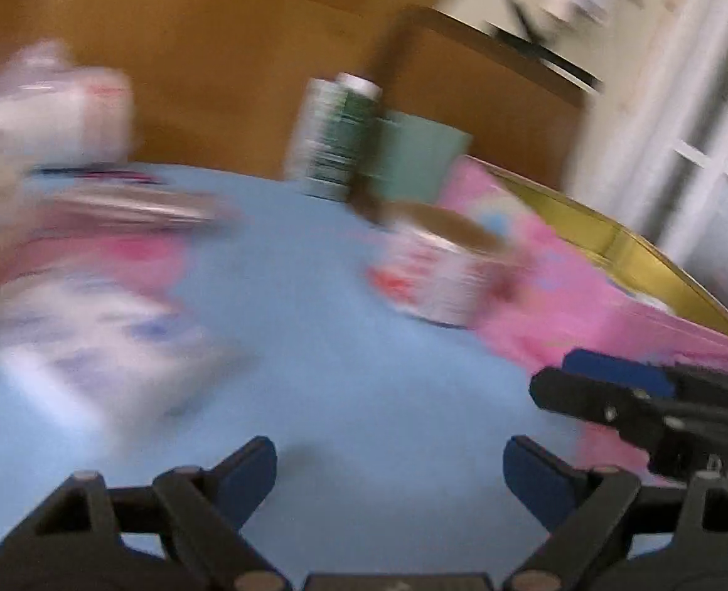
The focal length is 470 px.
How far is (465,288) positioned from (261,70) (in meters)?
0.339

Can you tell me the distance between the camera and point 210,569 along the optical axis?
59mm

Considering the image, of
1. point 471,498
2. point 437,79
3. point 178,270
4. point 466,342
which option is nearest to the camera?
point 471,498

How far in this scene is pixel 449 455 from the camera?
198 mm

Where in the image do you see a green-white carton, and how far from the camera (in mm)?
(336,137), 458 mm

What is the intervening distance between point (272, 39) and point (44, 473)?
1.496 ft

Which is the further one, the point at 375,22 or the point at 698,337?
the point at 375,22

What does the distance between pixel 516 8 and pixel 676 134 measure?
1.211 feet

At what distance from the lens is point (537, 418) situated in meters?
0.238

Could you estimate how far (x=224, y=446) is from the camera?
164mm

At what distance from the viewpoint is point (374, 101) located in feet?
1.647

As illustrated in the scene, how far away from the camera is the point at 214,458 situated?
157 mm

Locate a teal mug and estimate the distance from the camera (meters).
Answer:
[423,165], 0.495 meters

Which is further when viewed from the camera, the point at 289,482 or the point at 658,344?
the point at 658,344

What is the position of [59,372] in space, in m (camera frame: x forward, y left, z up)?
(0.144, 0.113, -0.026)

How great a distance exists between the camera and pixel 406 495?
17.1 centimetres

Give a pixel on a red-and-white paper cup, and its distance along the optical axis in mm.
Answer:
(442, 275), 284 mm

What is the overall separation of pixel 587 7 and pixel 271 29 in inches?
15.19

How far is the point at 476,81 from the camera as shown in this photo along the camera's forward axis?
52.5 cm

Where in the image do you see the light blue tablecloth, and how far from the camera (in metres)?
[323, 356], 0.231 metres

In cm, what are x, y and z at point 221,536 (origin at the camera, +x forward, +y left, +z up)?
(6.9, 2.5, -4.0)
